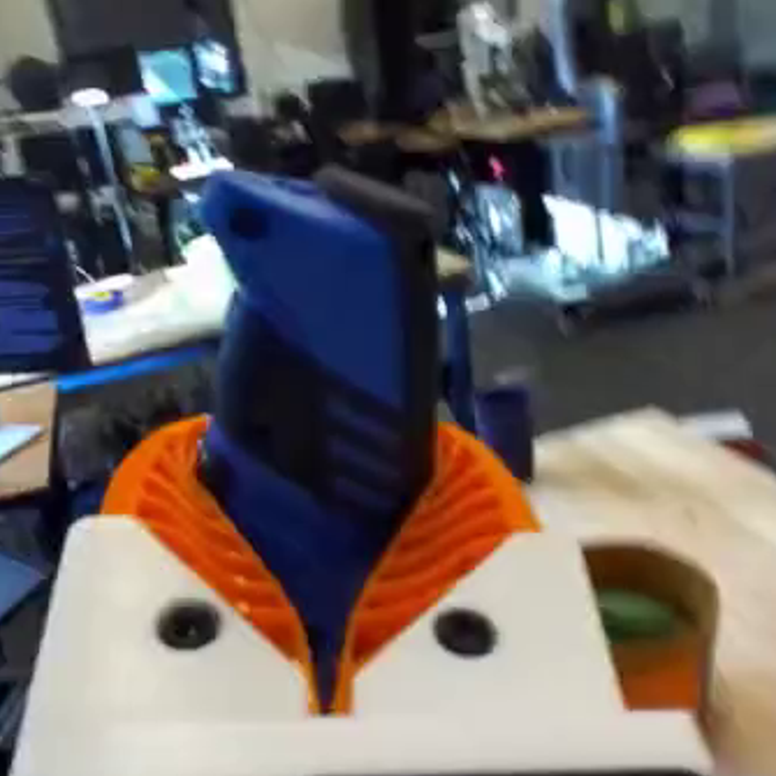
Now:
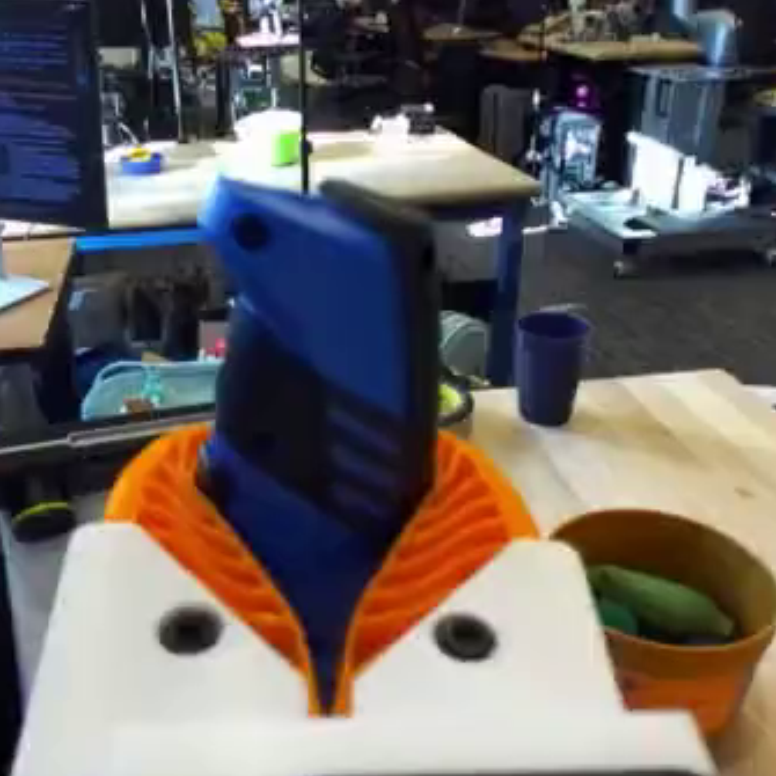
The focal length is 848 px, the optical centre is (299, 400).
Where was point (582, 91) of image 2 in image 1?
[495, 167]
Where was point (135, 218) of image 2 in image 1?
[106, 354]
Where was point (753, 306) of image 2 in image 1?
[691, 342]
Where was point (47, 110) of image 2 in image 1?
[23, 272]
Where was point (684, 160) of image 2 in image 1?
[600, 217]
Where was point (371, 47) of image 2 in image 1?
[295, 155]
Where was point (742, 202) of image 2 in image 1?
[662, 249]
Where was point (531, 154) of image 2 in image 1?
[460, 231]
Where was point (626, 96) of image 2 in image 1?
[536, 166]
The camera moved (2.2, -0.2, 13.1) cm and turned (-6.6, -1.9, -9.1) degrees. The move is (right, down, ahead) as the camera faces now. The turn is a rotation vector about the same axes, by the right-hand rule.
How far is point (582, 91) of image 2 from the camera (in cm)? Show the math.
In image 1: (495, 167)
Lens distortion: small
With the camera's turn undone = (495, 167) rotated by (6.6, 1.9, 9.1) degrees = (577, 94)
Parallax in x = 577 − 582 = -5 px, too small to triangulate
Depth by eye ≈ 474.5 cm
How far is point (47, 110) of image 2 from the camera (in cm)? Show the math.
In image 1: (23, 272)
Lens distortion: small
With the camera's turn undone = (23, 272) rotated by (6.6, 1.9, 9.1) degrees = (78, 131)
Parallax in x = 78 − 47 = 31 px
Pixels from centre = 78 − 299 = -221 px
Depth = (focal length × move right − pixels from centre × move ahead) / parallax = (848 × 2.2 − (-221) × 13.1) / 31 = (1865.6 − (-2895.1)) / 31 = 4760.7 / 31 = 153.6 cm
